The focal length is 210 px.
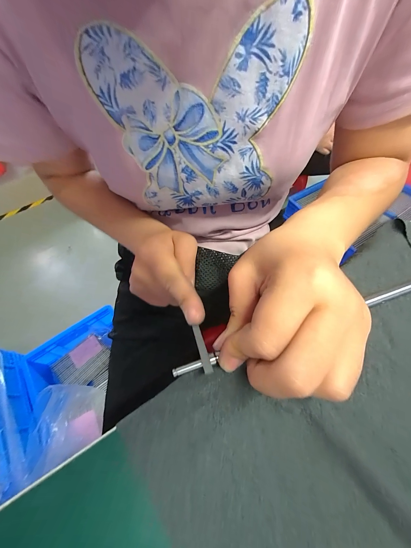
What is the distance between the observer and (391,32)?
0.144 meters

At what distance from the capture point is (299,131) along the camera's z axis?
18.2 cm

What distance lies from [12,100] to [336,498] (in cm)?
33.5

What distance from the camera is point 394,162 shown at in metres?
0.212

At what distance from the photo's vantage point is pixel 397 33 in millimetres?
144

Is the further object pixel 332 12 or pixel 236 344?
pixel 332 12

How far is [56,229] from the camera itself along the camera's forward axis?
1441 mm

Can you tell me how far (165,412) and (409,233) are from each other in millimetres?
231

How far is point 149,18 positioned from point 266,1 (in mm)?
73

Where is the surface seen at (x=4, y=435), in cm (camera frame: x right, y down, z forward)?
(-44.2, 35.5, 46.2)

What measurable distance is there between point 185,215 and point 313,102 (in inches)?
6.32

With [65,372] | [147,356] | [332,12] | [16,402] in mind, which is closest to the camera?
[332,12]

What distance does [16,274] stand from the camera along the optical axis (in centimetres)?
131.0

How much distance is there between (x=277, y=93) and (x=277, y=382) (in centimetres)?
19.9

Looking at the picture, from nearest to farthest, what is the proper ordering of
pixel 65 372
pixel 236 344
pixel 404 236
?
1. pixel 236 344
2. pixel 404 236
3. pixel 65 372

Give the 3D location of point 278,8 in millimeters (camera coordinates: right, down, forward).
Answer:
(45, -165, 131)

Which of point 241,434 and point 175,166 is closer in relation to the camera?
point 241,434

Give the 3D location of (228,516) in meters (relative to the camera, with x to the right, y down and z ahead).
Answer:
(0.011, 0.113, 0.098)

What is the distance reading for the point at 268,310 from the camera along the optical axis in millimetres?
98

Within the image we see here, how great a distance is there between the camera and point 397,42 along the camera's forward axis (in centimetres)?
14.7

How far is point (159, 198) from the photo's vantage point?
0.221 metres

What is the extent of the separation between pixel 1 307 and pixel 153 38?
1.839 meters

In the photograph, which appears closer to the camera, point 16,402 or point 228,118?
point 228,118
